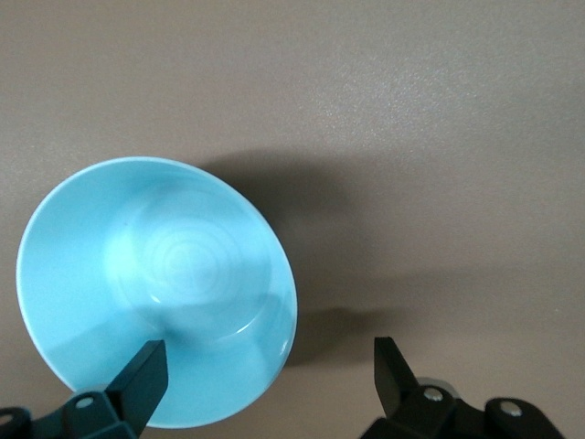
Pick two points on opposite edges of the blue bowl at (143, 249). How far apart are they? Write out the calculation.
Real span ≈ 12.1 cm
Opposite edges: (26, 228), (289, 349)
Apparent span = √((289 - 26)² + (349 - 228)²) = 289 px
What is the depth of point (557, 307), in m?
0.179
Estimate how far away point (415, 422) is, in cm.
9.3
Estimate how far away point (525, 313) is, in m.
0.181
